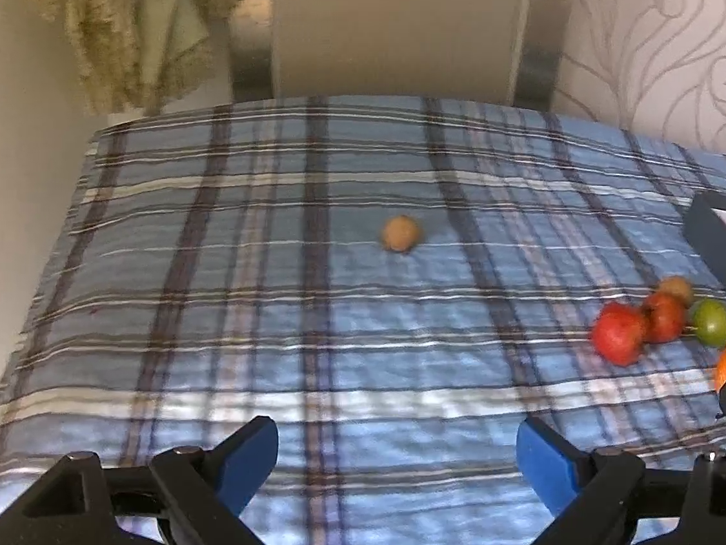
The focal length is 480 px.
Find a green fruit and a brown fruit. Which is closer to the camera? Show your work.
Green fruit: at (713, 323), depth ≈ 25.7 cm
Brown fruit: at (401, 232), depth ≈ 30.2 cm
Depths: 25.7 < 30.2
Answer: green fruit
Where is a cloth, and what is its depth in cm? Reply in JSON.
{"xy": [218, 282], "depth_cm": 27.7}
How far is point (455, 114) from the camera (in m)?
0.426
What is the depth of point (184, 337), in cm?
24.3
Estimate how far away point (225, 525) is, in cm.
6.9
